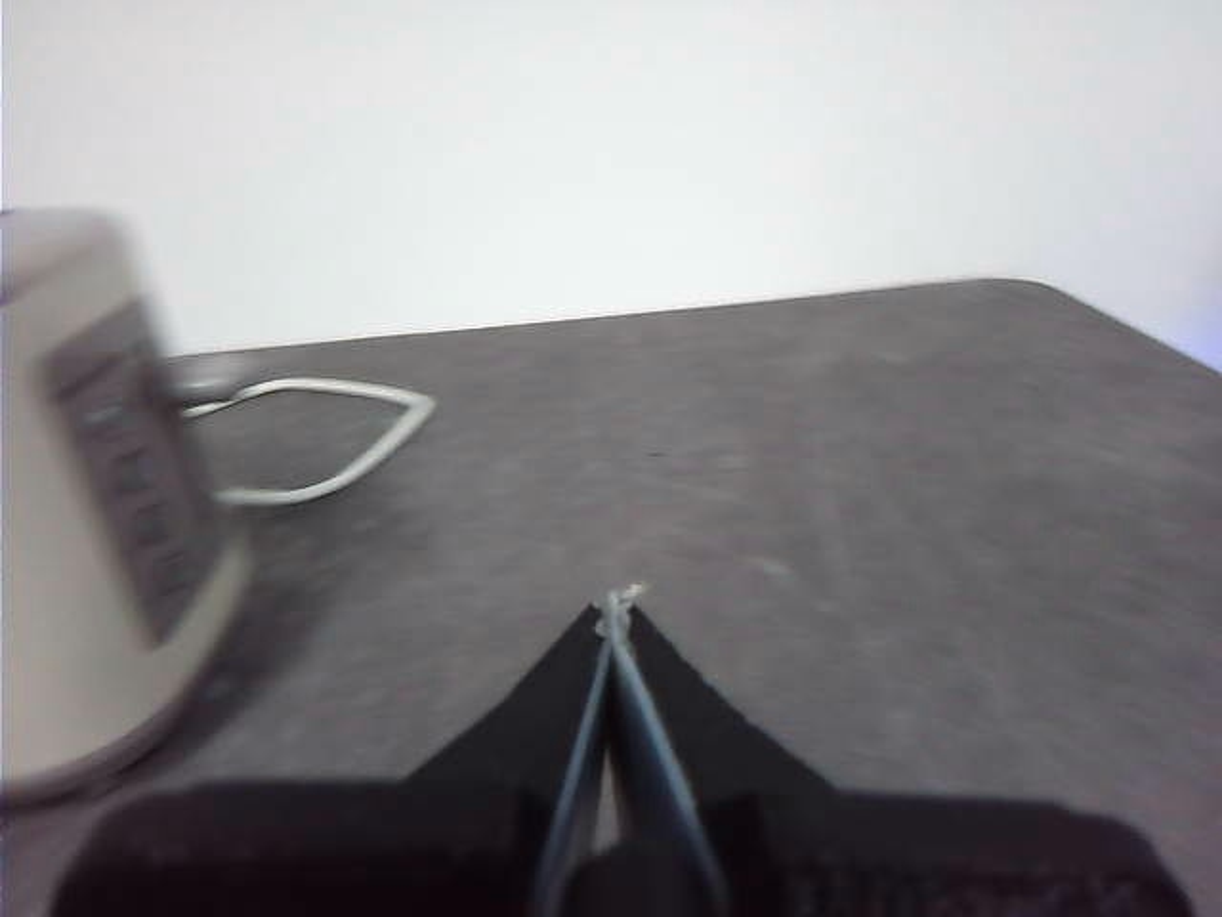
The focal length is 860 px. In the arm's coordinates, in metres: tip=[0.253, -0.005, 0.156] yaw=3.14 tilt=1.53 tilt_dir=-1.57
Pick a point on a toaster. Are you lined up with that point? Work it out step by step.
Toaster: pixel (96, 495)
Where the gripper would land if lowered straight down: below the image
Error right in the image: about -0.170 m
Error up in the image: about 0.136 m
Image right, in the arm's axes = (cos(yaw), sin(yaw)) = (cos(3.14), sin(3.14)) = (-1.000, 0.002)
Image up, in the arm's axes = (-sin(yaw), cos(yaw)) = (-0.002, -1.000)
Move = error right * image right + error up * image up = -0.170 * (-1.000, 0.002) + 0.136 * (-0.002, -1.000) = (0.170, -0.136) m
New position = tip + move = (0.253, -0.005) + (0.170, -0.136) = (0.423, -0.141) m
Distance to move = sqrt(0.170^2 + (-0.136)^2) = 0.218 m
Lined up (within 0.02 m)? 0.218 >= 0.02, so no
